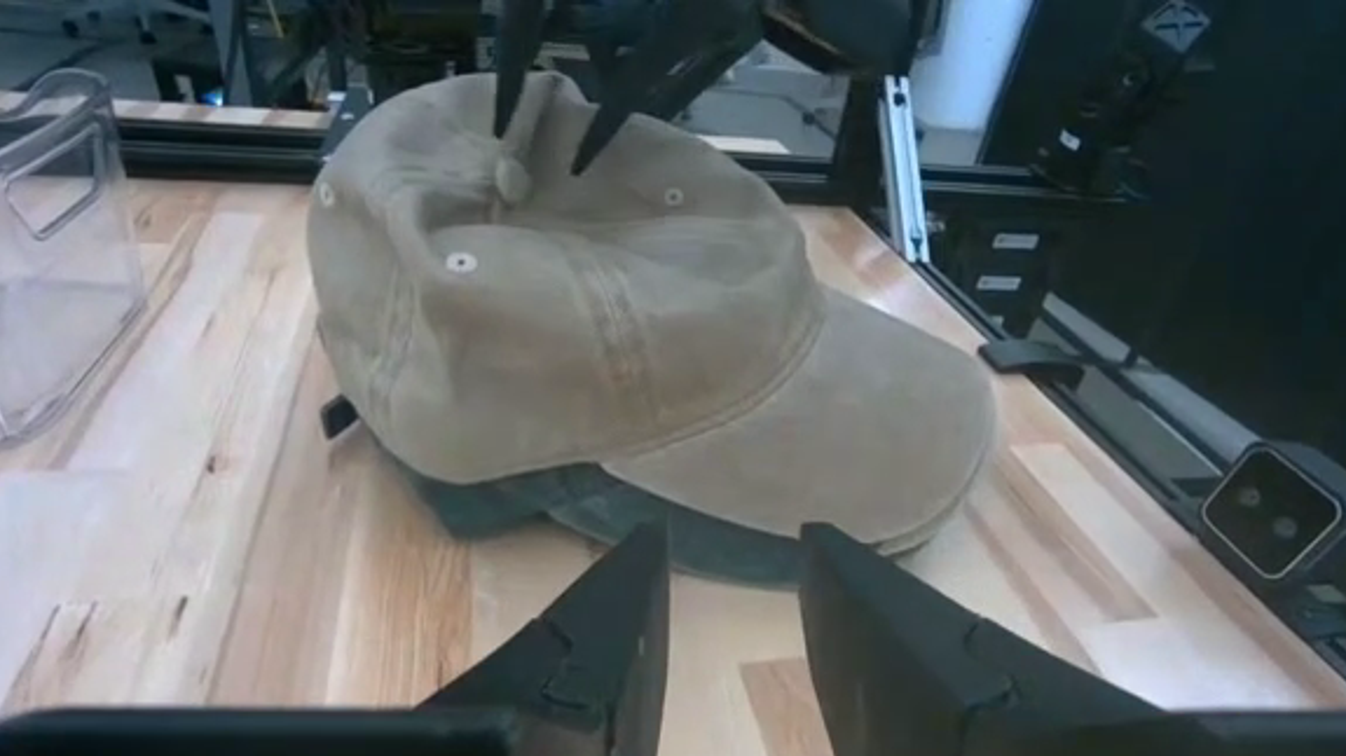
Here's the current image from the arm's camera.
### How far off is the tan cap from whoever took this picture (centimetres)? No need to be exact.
23 centimetres

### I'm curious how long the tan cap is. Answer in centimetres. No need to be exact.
26 centimetres

